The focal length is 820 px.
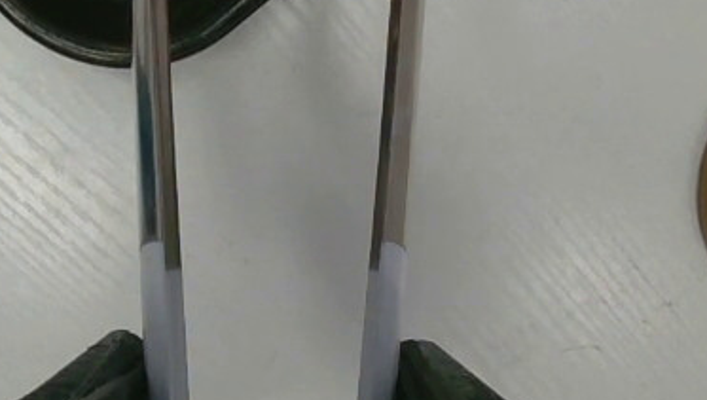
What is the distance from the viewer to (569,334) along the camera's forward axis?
256 mm

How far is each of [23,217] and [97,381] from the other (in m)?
0.127

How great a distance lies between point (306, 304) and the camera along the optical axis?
239 millimetres

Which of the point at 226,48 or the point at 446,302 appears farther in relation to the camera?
the point at 446,302

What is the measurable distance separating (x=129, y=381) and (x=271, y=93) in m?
0.118

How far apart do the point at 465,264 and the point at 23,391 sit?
0.447 ft

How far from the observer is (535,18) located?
22.8cm

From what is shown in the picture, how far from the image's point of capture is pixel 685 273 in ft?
0.841

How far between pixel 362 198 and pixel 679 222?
0.096 metres

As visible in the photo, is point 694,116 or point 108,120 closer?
point 108,120

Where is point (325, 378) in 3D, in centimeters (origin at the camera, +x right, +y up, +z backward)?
(-0.9, -5.4, -24.7)

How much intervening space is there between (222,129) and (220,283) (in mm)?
45

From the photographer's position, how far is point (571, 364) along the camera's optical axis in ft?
0.849

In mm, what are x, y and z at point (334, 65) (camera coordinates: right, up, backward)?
(-6, 36, -222)

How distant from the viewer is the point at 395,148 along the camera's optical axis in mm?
227

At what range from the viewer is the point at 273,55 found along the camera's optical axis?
0.219m

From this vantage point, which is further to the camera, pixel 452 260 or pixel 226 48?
pixel 452 260

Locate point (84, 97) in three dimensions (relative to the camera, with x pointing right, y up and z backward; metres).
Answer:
(-0.072, 0.027, -0.214)

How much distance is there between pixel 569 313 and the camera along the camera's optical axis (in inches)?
9.99

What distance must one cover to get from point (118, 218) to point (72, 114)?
0.102 feet

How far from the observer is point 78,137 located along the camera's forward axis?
0.709 feet
